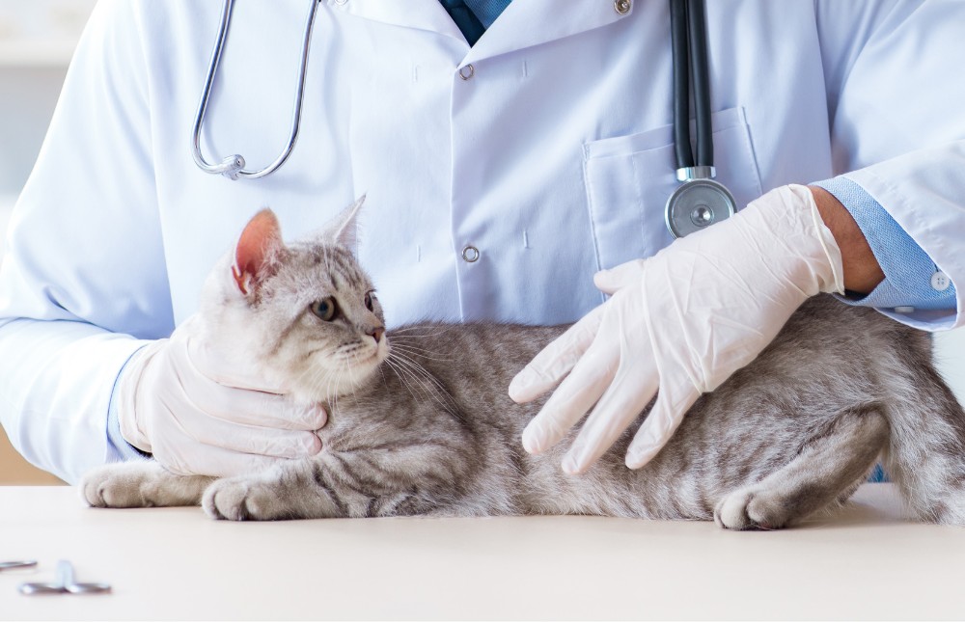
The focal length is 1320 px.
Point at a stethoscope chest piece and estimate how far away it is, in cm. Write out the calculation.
Position in the image: (698, 206)
Edges: (666, 219), (730, 192)
Size in pixels = sqrt((730 - 666)^2 + (219 - 192)^2) = 69 px
Real size: about 4.3 cm
Distance = focal length * real size / size in pixels = 1320 * 4.3 / 69 = 82.3 cm
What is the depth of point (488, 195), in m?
0.860
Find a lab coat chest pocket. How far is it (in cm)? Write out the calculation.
Position in the image: (650, 183)
Edges: (591, 218), (749, 135)
Size in pixels = sqrt((749 - 591)^2 + (218 - 135)^2) = 178 px
Real size: about 11.5 cm
Distance = focal length * real size / size in pixels = 1320 * 11.5 / 178 = 85.3 cm
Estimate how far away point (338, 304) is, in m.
0.790
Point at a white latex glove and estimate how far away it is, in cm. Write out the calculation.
Position in the image: (677, 327)
Edges: (524, 446), (819, 217)
Size in pixels = sqrt((819 - 524)^2 + (446 - 217)^2) = 373 px
Real size: about 21.5 cm
Distance = focal length * real size / size in pixels = 1320 * 21.5 / 373 = 76.1 cm
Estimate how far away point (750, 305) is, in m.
0.754
